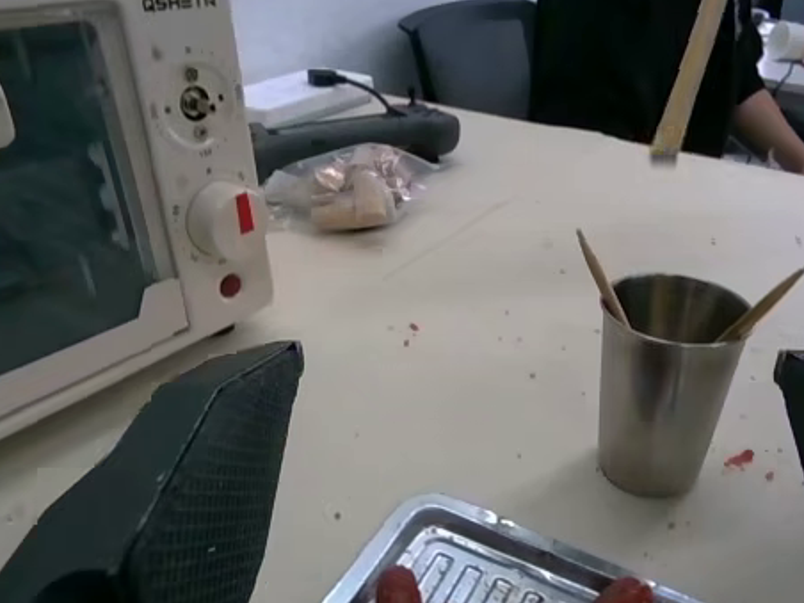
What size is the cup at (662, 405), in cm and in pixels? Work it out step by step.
Actual size ≈ 9.7 cm
Edge pixels: (650, 495), (680, 276)
Size in pixels = sqrt((680 - 650)^2 + (495 - 276)^2) = 221 px
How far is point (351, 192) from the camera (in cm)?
53.1
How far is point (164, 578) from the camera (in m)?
0.062
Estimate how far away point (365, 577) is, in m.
0.256
